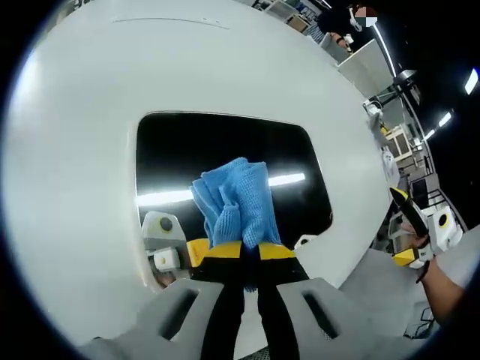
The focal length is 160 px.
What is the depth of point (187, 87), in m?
0.160
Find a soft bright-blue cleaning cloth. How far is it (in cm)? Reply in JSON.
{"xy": [232, 194], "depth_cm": 12.1}
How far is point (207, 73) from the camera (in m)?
0.182
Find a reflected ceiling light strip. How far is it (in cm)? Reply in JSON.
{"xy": [155, 199], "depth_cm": 11.3}
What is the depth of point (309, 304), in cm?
4.9
